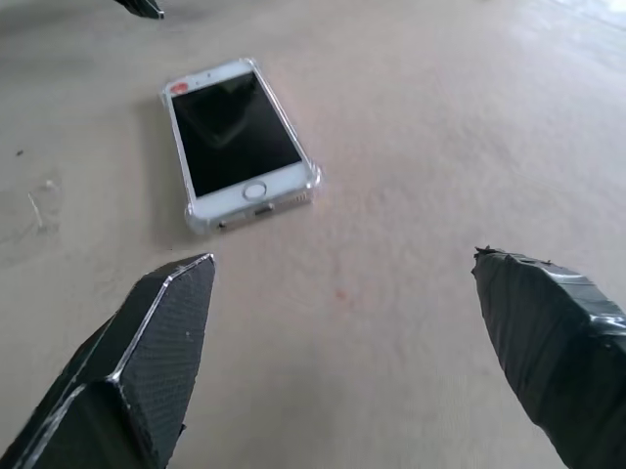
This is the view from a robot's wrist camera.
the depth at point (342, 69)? 23.7 centimetres, roughly.
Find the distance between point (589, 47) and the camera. Its depth is about 21.8 centimetres.
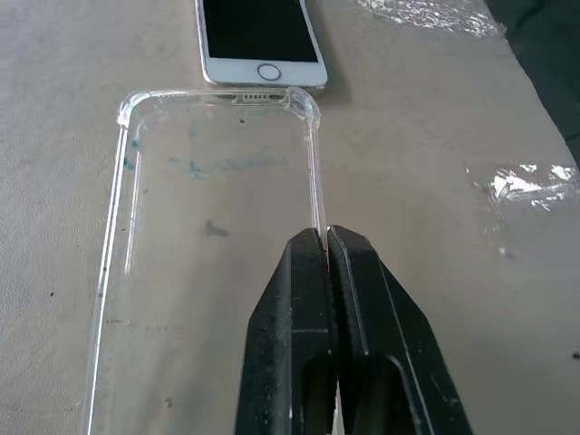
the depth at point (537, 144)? 18.6 centimetres, roughly.
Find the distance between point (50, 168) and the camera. Its depth is about 12.6 centimetres.
